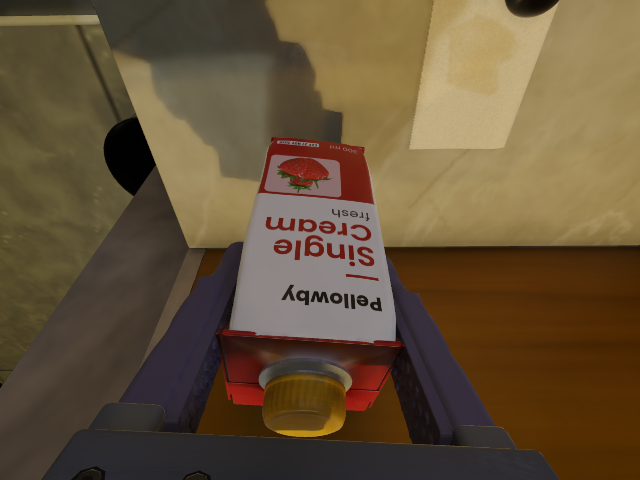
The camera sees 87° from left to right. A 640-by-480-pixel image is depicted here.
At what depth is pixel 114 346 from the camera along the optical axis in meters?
0.299

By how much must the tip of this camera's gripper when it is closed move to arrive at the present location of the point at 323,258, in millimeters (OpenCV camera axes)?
(7, -5, -48)

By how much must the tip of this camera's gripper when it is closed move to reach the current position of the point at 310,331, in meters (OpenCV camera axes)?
(0.003, 0.015, -0.069)

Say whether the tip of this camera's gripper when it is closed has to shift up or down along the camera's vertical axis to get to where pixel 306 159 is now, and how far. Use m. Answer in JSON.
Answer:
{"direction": "up", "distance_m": 0.052}

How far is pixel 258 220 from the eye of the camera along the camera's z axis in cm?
13.1

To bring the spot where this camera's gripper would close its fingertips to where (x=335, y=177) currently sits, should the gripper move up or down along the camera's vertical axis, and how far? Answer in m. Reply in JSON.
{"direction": "up", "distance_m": 0.041}

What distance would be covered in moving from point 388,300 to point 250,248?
2.03 inches

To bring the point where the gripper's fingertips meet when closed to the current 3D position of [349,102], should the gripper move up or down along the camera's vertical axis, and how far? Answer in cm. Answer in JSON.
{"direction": "up", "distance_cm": 10.1}

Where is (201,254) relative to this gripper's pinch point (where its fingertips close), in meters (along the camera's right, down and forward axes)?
(-0.102, 0.002, 0.136)

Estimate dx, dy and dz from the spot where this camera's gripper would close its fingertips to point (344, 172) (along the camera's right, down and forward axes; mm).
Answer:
(17, -44, -5)

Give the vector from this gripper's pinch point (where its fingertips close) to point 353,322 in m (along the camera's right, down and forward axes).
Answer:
(0.016, 0.014, -0.065)

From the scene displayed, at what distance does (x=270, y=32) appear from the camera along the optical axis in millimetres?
190

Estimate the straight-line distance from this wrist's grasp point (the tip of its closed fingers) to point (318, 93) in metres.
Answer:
0.114

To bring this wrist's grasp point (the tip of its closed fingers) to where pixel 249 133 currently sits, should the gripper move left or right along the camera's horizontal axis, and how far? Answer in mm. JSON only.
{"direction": "left", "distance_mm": 43}

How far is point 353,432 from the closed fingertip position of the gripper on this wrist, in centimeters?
10.8

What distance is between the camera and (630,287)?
0.271m

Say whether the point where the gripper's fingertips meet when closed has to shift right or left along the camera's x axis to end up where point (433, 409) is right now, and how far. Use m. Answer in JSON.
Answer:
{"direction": "right", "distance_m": 0.032}

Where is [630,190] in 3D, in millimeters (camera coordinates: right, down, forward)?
(244, -39, 263)

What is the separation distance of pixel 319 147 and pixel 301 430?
0.131m

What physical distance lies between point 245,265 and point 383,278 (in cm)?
4.8
